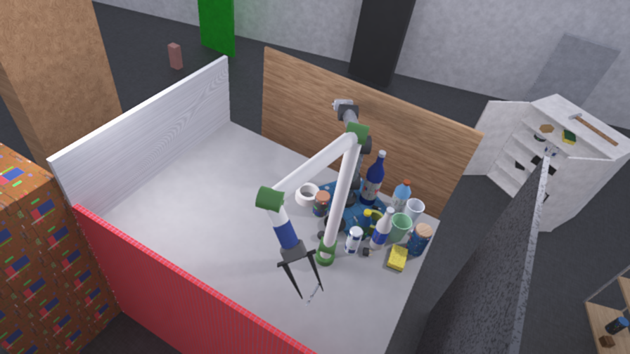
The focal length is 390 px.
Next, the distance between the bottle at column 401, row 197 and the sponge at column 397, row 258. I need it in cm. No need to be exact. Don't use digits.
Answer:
Twenty-seven centimetres
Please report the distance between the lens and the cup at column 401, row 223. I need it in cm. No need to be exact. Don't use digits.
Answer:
One hundred sixty-nine centimetres
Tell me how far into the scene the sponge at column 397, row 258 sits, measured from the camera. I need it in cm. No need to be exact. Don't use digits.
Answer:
One hundred fifty-nine centimetres
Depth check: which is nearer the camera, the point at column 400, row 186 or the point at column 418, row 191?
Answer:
The point at column 400, row 186
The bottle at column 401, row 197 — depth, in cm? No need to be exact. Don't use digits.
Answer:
One hundred seventy centimetres
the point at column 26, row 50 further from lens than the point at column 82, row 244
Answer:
Yes
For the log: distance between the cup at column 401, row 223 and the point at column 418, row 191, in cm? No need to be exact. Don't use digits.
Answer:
Sixty centimetres
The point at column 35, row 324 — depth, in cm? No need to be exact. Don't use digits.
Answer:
One hundred fifty-five centimetres
